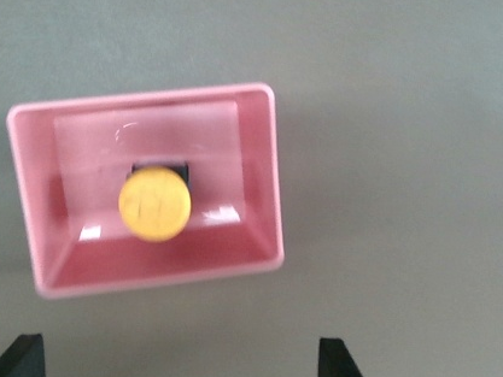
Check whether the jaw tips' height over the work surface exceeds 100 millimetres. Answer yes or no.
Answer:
Yes.
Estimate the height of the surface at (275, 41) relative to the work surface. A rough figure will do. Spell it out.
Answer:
Zero millimetres.
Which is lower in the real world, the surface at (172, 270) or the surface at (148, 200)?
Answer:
The surface at (172, 270).
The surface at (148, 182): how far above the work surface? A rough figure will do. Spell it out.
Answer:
Seventy-nine millimetres.
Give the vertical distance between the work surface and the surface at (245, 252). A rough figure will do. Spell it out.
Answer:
Thirty-seven millimetres.
